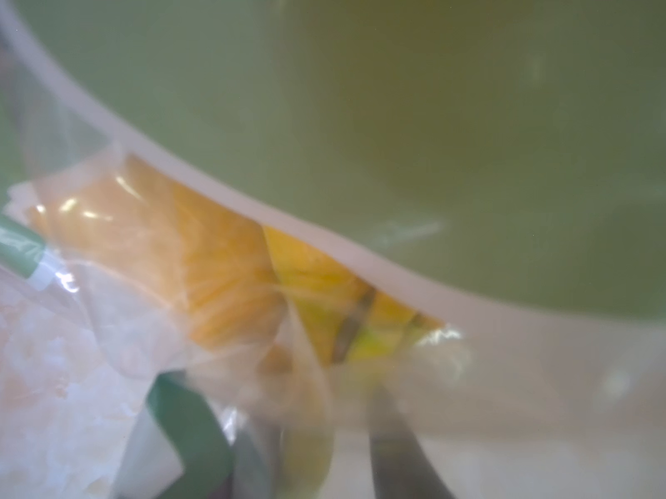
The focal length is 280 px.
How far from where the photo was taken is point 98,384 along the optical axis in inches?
5.14

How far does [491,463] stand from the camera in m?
0.115

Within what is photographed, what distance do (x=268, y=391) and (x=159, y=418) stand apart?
0.043m

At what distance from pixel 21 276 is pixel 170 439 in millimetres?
128

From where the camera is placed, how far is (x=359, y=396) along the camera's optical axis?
0.126 m

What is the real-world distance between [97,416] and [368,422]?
0.130 metres

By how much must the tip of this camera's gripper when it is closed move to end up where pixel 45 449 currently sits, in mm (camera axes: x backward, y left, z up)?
(-37, 138, -44)

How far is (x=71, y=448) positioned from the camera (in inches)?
5.20

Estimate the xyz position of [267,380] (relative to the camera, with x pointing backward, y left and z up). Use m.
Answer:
(-0.120, 0.028, -0.052)

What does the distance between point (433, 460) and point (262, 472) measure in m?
0.086

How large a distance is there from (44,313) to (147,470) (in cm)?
11.6

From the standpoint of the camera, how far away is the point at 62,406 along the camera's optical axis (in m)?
0.132

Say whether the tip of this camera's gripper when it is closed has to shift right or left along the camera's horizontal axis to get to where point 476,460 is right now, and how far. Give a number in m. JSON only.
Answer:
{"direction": "right", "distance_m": 0.061}

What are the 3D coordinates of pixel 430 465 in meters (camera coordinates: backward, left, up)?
(-0.107, -0.036, -0.074)

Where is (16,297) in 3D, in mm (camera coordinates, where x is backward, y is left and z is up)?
(-133, 160, -22)

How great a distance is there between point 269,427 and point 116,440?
11.1 cm

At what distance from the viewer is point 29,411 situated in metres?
0.134

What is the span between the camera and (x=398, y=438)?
0.235 ft

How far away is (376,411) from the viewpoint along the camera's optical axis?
0.080 m

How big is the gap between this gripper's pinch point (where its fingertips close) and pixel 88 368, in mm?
120

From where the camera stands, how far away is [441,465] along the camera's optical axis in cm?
11.7
